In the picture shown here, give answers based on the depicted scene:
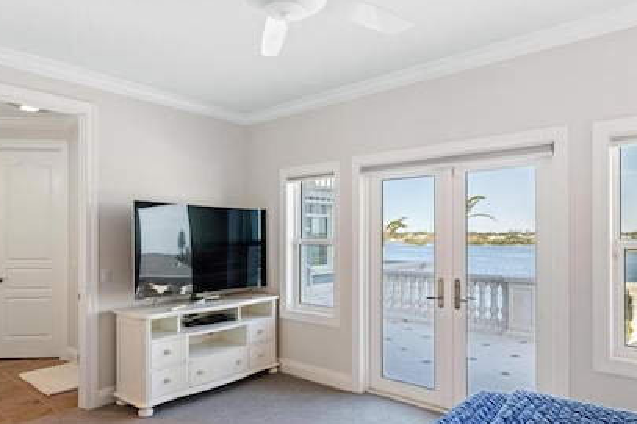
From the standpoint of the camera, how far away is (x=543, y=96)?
2.93 meters

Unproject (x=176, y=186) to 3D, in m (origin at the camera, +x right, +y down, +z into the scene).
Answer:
(-1.35, -0.23, 4.26)

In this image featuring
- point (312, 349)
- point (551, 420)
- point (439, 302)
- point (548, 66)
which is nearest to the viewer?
point (551, 420)

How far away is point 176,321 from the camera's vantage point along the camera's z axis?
12.5 ft

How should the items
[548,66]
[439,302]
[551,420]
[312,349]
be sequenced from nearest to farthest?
[551,420] → [548,66] → [439,302] → [312,349]

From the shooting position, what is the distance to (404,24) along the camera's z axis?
6.77ft

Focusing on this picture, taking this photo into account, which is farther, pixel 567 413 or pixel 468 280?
pixel 468 280

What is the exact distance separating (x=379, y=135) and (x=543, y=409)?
8.24 feet

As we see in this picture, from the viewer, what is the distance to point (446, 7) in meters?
2.59

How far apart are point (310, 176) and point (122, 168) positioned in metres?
1.67

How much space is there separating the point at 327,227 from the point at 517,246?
177 cm

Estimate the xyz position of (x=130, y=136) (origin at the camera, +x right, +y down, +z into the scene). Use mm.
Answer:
(-1641, -646, 3949)

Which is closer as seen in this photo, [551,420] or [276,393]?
[551,420]

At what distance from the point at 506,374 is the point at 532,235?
104 cm

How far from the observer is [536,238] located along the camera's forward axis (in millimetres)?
3010

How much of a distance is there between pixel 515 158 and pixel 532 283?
89 centimetres

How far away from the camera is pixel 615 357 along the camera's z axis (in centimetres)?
256

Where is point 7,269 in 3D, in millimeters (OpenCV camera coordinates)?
(-3537, 674, 5055)

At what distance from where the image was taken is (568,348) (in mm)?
2724

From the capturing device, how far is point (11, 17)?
278 cm

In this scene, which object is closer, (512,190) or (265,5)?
(265,5)

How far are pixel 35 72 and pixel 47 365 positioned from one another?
122 inches

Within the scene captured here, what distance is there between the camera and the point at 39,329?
5.01 meters
